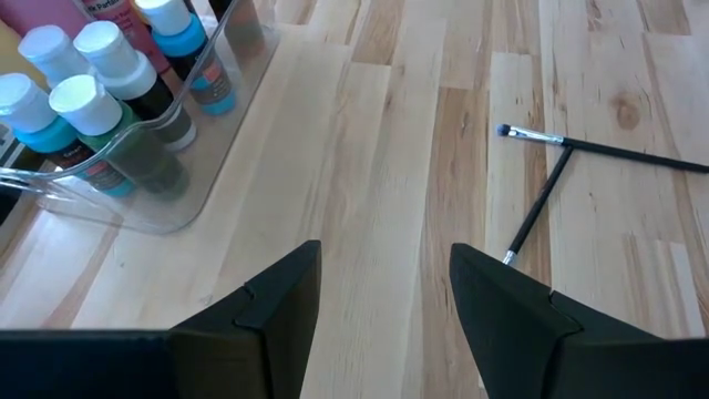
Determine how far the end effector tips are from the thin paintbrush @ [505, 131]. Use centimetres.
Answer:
22.1
